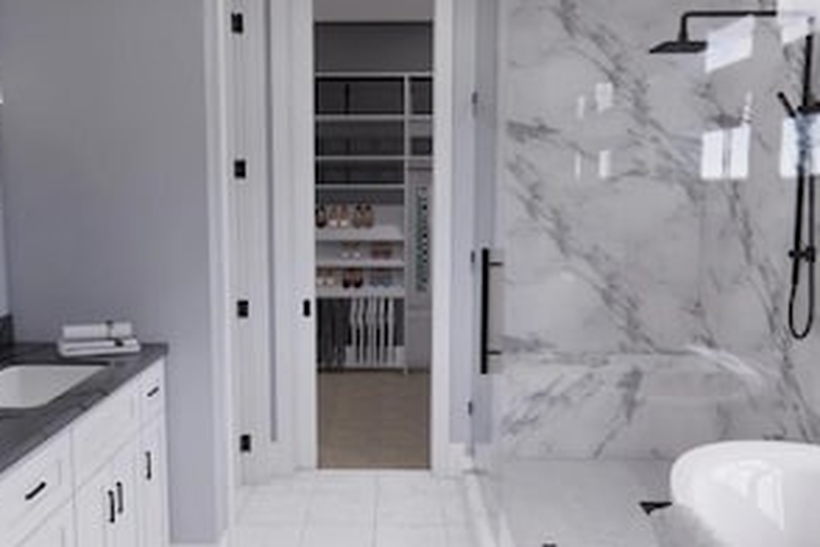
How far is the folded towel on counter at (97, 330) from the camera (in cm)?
246.9
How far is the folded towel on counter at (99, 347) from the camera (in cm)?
245.7
